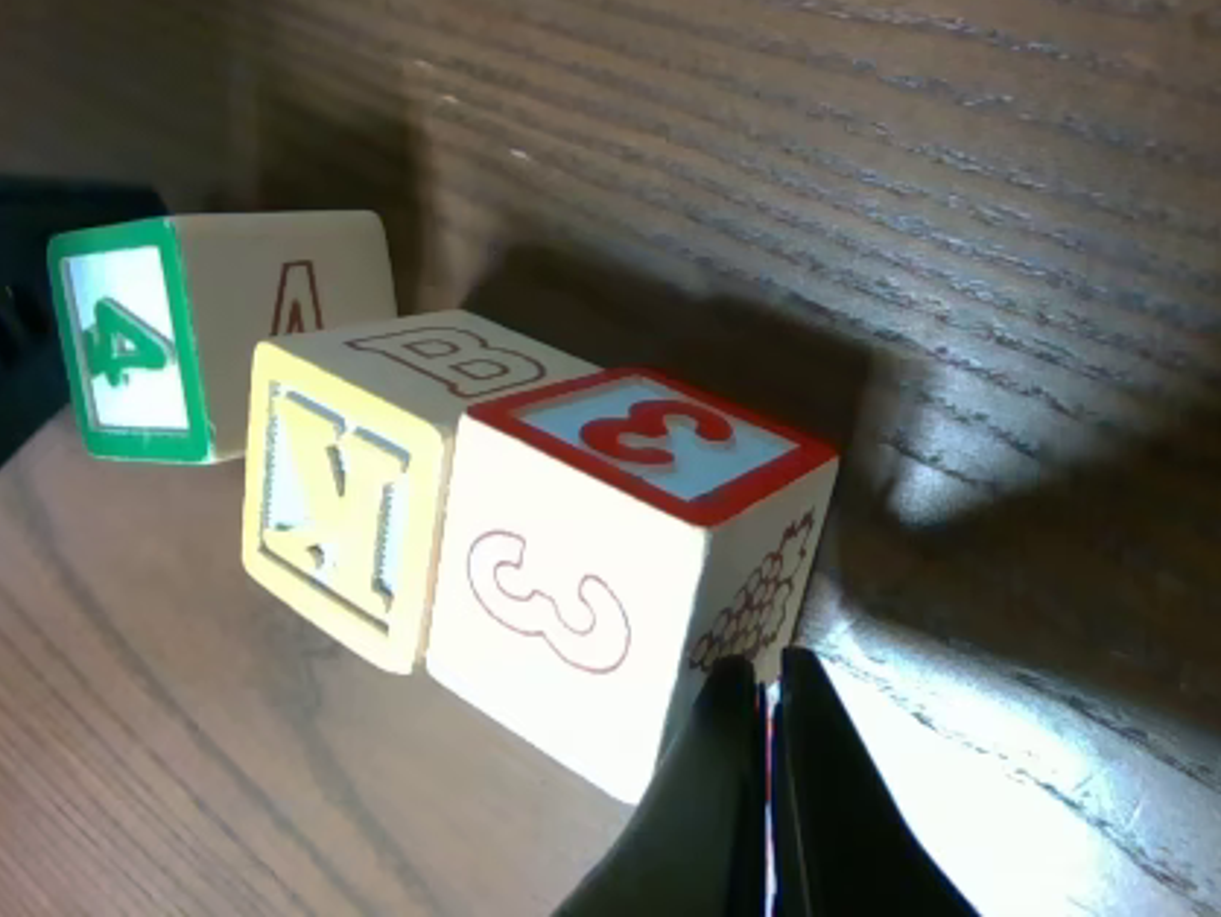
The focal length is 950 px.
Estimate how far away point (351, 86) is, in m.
0.133
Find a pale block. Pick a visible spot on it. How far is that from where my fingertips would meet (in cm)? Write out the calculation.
Where the fingertips would meet: at (748, 735), depth ≈ 9.5 cm
Pale block: at (366, 389), depth ≈ 9.6 cm
Ahead = object depth - fingertip depth = 9.6 - 9.5 = 0.1 cm
Right of the fingertips ≈ -3.9 cm
Down from the fingertips ≈ -3.5 cm
Total distance = sqrt(ahead^2 + right^2 + down^2) = sqrt(0.1^2 + (-3.9)^2 + (-3.5)^2) = 5.2 cm
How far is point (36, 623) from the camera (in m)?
0.210
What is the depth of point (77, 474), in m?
0.190
